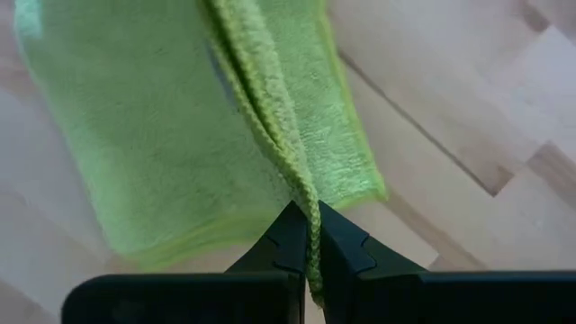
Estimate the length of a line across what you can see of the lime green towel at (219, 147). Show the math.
Real span ≈ 16.1 cm
Endpoints: (70, 147), (366, 147)
Span in pixels = 366 - 70 = 296 px
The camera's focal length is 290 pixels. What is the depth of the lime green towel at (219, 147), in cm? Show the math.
Depth = focal length · real span / span in pixels = 290 · 16.1 / 296 = 15.8 cm
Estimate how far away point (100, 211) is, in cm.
16.1
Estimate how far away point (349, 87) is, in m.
0.156
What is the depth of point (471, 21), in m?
0.152
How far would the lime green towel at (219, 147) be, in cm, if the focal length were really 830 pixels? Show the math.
Depth = focal length · real span / span in pixels = 830 · 16.1 / 296 = 45.1 cm
